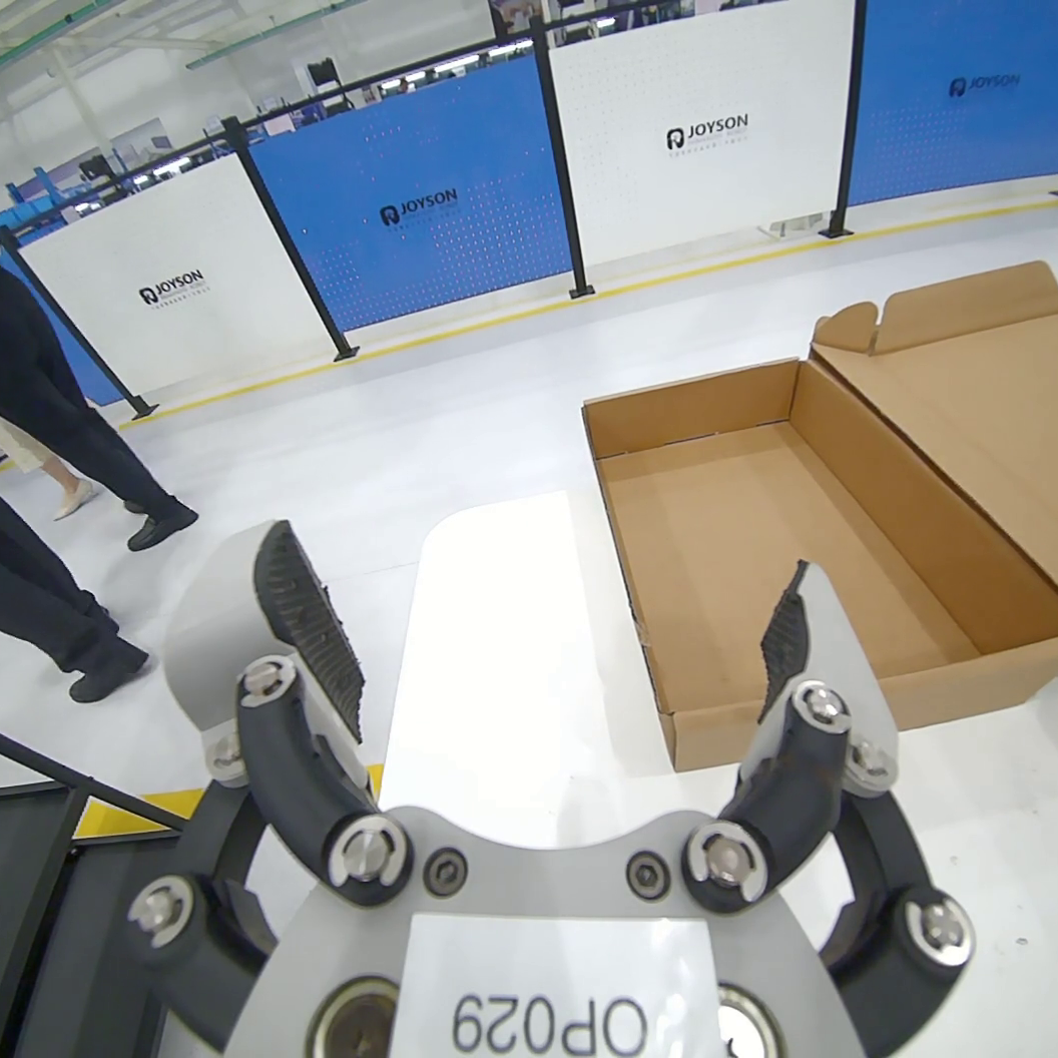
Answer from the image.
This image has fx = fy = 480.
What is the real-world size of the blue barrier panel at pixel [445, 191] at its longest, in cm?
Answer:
134.1 centimetres
